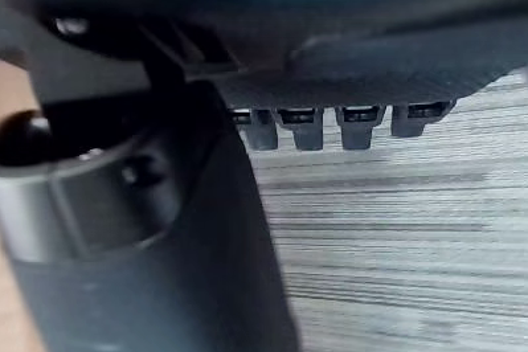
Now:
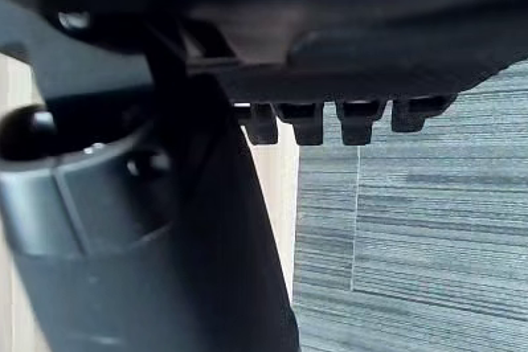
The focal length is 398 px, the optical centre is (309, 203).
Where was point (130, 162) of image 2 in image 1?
on the gripper
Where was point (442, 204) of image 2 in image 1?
hidden
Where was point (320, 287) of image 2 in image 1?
hidden
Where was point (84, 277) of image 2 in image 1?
on the gripper
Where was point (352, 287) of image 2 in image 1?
hidden
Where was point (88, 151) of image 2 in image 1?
on the gripper
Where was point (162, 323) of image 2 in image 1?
on the gripper
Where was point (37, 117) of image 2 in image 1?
on the gripper
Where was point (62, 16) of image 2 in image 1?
on the gripper
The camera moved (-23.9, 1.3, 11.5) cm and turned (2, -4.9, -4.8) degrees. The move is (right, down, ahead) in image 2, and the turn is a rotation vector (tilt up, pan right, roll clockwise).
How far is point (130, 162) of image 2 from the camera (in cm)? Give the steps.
Match in image 1: it moves with the camera, so can't triangulate
Depth ≈ 4.9 cm
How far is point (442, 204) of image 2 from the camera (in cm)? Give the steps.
Match in image 1: hidden, so can't triangulate
Depth ≈ 60.8 cm
